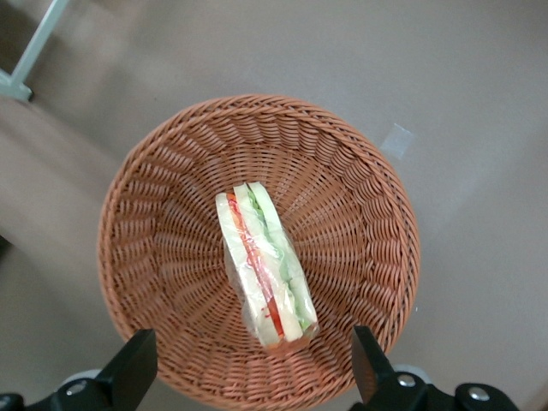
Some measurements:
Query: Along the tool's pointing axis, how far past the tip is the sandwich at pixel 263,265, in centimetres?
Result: 9.5 centimetres.
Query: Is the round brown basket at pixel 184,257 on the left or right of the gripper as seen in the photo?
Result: Left.
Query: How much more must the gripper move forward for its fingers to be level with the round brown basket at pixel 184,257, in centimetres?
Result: 18.2 centimetres.
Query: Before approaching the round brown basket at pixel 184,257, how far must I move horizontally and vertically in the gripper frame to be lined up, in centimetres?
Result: Left by 8.3 centimetres and down by 2.7 centimetres.
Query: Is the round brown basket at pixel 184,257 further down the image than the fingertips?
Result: No.
